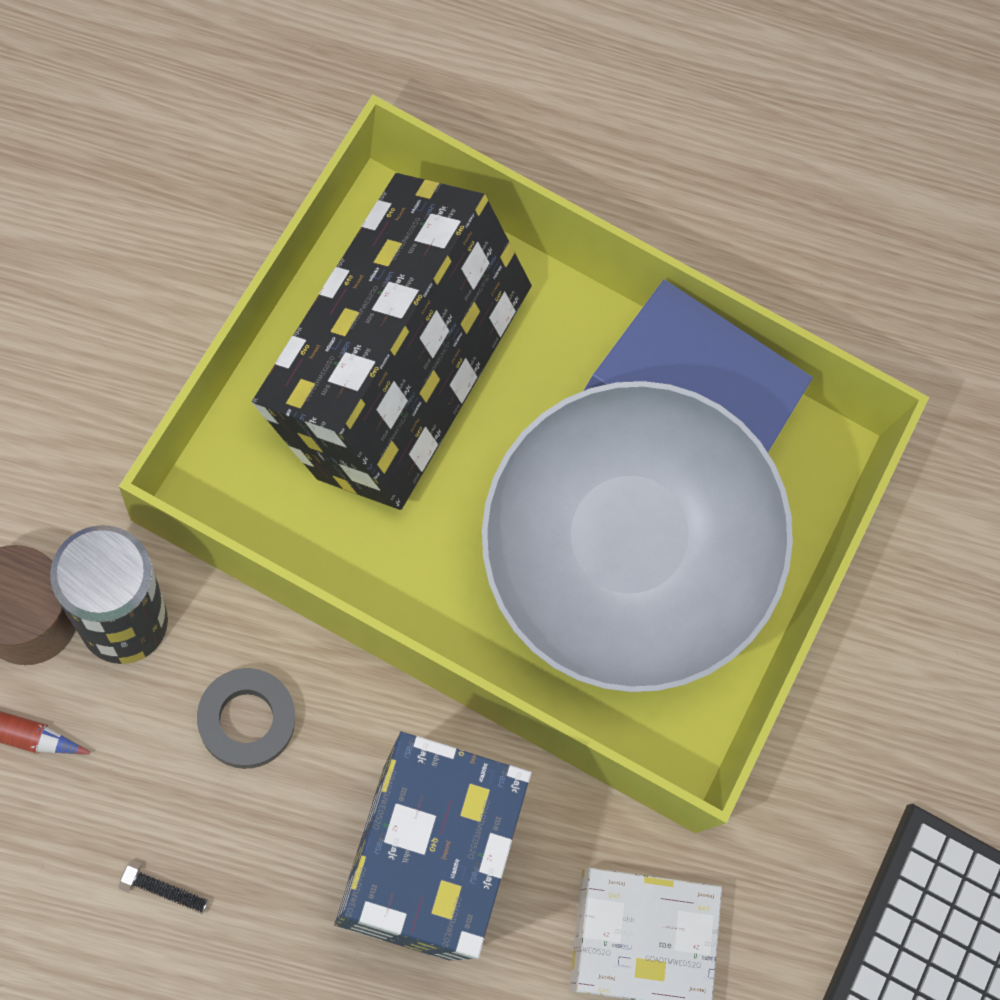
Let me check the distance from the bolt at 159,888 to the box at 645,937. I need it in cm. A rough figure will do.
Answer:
28
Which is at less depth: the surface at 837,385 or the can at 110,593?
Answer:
can at 110,593
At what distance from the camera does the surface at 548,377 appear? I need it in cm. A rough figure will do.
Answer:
107
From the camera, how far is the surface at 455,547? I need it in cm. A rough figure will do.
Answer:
103
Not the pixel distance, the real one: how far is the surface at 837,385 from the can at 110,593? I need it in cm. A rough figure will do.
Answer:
48
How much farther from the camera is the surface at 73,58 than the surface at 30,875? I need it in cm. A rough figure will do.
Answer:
15
